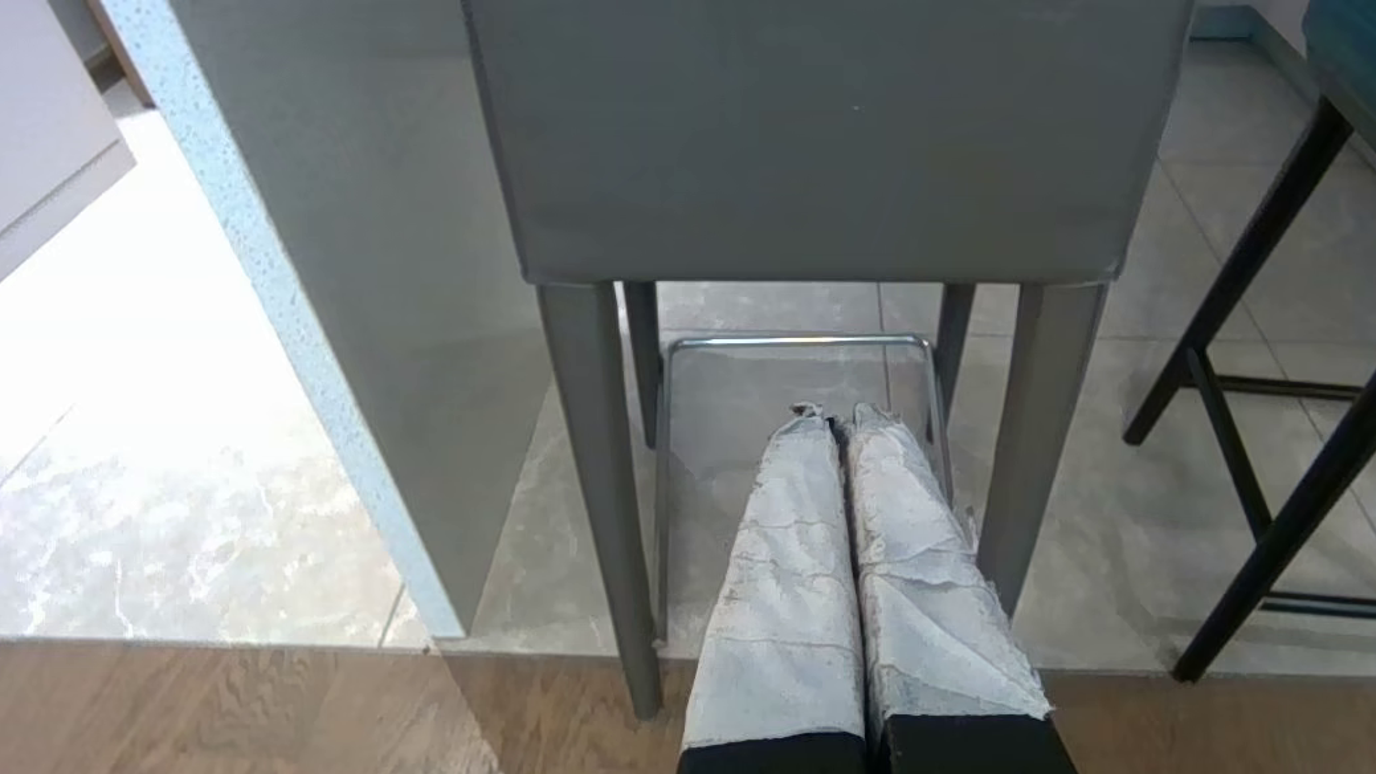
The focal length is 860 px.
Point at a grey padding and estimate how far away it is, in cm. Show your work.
Location: (827, 137)
Opposite edges: (493, 141), (1156, 141)
Span in the image = 1156 - 493 = 663 px
Real span: about 37.3 cm
Depth = focal length * real span / span in the image = 860 * 37.3 / 663 = 48.4 cm
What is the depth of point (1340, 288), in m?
1.457
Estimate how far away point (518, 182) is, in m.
0.500
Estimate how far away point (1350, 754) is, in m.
0.897
